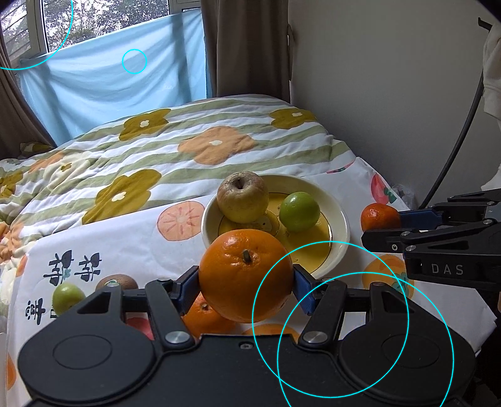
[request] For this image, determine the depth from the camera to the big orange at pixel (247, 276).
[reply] 118 mm.
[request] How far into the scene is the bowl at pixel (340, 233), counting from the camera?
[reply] 300 mm.
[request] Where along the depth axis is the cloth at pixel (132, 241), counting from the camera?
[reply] 331 mm.
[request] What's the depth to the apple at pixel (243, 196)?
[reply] 297 mm.
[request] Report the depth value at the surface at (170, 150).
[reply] 846 mm.
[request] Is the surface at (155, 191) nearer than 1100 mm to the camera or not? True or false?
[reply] True.
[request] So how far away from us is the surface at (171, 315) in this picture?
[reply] 73 mm.
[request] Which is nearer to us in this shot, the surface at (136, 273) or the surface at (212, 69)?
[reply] The surface at (136, 273).
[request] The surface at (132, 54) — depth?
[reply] 1059 mm.
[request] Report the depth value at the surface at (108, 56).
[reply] 1001 mm.
